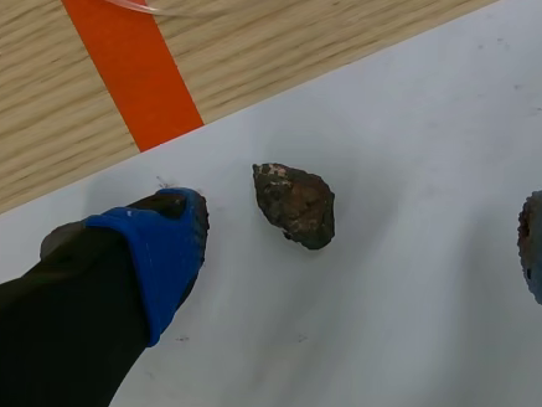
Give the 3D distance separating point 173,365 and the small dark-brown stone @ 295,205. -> Approx. 7.6 cm
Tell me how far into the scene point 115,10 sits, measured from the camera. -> Approx. 13.4 cm
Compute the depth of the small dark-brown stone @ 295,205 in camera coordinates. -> Approx. 12.6 cm
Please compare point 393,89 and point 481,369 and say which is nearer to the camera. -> Point 393,89
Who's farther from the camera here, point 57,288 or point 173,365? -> Point 173,365
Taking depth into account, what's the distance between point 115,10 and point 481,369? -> Approx. 15.9 cm
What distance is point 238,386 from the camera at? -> Approx. 16.6 cm
